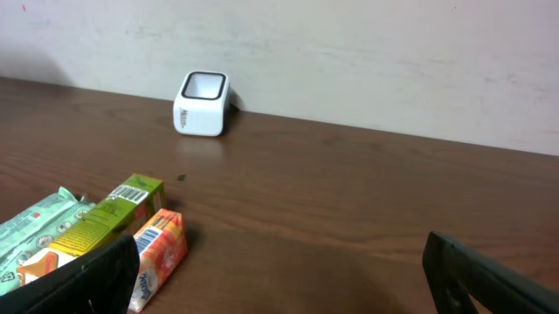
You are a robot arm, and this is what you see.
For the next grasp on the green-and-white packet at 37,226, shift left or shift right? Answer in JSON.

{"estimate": "left"}

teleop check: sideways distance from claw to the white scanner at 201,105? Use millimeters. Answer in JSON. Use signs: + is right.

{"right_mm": -132}

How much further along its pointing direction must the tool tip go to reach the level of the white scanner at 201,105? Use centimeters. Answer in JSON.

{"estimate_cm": 40.2}

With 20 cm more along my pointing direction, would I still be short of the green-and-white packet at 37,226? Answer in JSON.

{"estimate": false}

